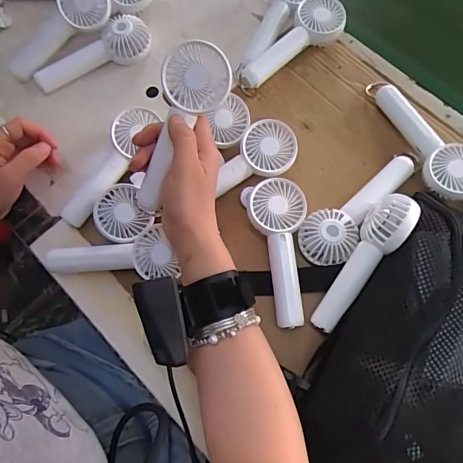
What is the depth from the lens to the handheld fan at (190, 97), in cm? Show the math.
Edge pixels: (190, 40), (157, 209)
Actual size across the line of sight ≈ 15.1 cm
Size in pixels = sqrt((190 - 157)^2 + (209 - 40)^2) = 172 px
Focal length ≈ 410 px
Depth = focal length * actual size / size in pixels = 410 * 15.1 / 172 = 36.0 cm
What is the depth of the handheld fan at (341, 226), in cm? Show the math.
Edge pixels: (402, 154), (317, 266)
Actual size across the line of sight ≈ 14.1 cm
Size in pixels = sqrt((402 - 317)^2 + (266 - 154)^2) = 141 px
Depth = focal length * actual size / size in pixels = 410 * 14.1 / 141 = 41.0 cm
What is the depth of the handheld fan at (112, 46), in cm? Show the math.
Edge pixels: (46, 93), (144, 23)
Actual size across the line of sight ≈ 14.4 cm
Size in pixels = sqrt((144 - 46)^2 + (93 - 23)^2) = 120 px
Depth = focal length * actual size / size in pixels = 410 * 14.4 / 120 = 49.2 cm
